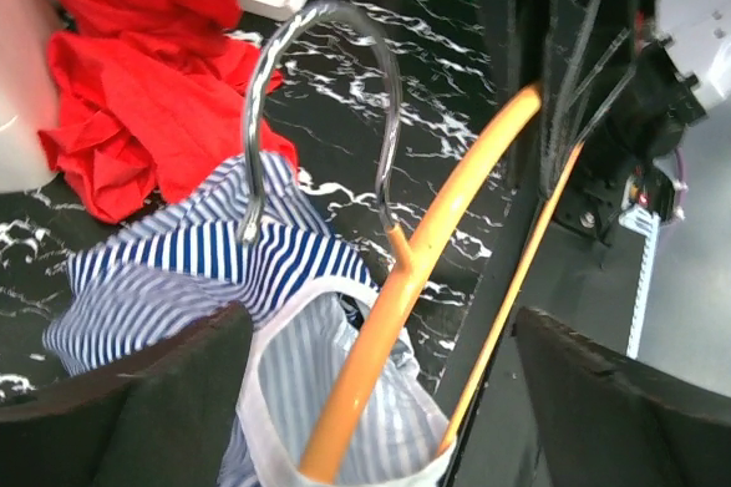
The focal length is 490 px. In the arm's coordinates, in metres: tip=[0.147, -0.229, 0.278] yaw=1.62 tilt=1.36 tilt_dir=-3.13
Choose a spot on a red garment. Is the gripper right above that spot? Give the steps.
Red garment: at (153, 80)
Going straight down, the gripper lands at: (385, 312)
Gap right in the image ≈ -0.181 m
Gap up in the image ≈ 0.278 m
Image right, in the arm's axes = (cos(yaw), sin(yaw)) = (cos(1.62), sin(1.62)) = (-0.049, 0.999)
Image up, in the arm's axes = (-sin(yaw), cos(yaw)) = (-0.999, -0.049)
Move = gap right × image right + gap up × image up = -0.181 × (-0.049, 0.999) + 0.278 × (-0.999, -0.049) = (-0.269, -0.194) m
Target = tip + move = (0.147, -0.229) + (-0.269, -0.194) = (-0.122, -0.423) m
Length of the move = √((-0.269)² + (-0.194)²) = 0.332 m
Lined up (within 0.02 m)? 0.332 ≥ 0.02, so no
